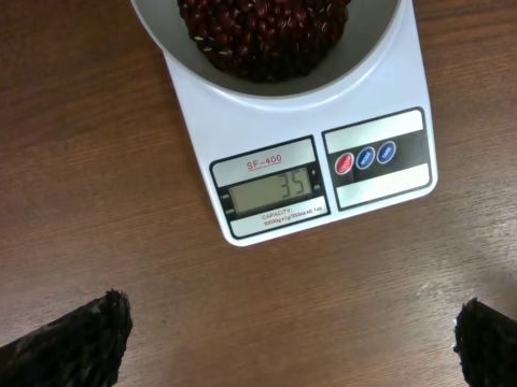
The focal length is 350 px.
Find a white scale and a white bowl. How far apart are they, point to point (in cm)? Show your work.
White scale: at (310, 171), depth: about 22.8 cm
White bowl: at (374, 48), depth: about 15.2 cm
Gap in the image plane: about 5.5 cm
Depth gap = 22.8 - 15.2 = 7.6 cm
Straight-line distance = sqrt(gap in the image plane^2 + depth gap^2) = sqrt(5.5^2 + 7.6^2) = 9.4 cm
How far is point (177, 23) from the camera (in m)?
0.173
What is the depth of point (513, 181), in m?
0.265
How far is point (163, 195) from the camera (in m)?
0.240
